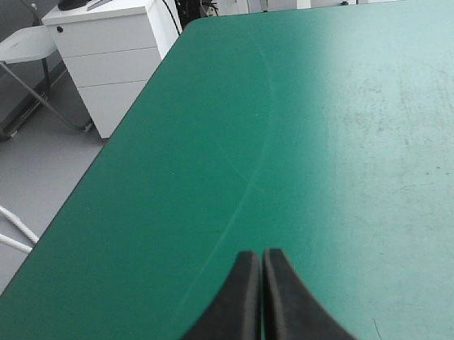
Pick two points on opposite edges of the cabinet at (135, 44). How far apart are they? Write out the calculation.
True size ≈ 57.6 cm
Endpoints: (71, 77), (179, 23)
Apparent size = √((179 - 71)² + (77 - 23)²) = 121 px
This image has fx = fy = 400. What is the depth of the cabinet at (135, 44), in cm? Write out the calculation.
Distance from the camera = focal length × true size / apparent size = 400 × 57.6 / 121 = 190.4 cm
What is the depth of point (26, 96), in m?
2.511
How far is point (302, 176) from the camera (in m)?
0.396
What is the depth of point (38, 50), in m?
1.898
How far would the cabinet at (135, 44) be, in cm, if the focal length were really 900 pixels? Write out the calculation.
Distance from the camera = focal length × true size / apparent size = 900 × 57.6 / 121 = 428.4 cm
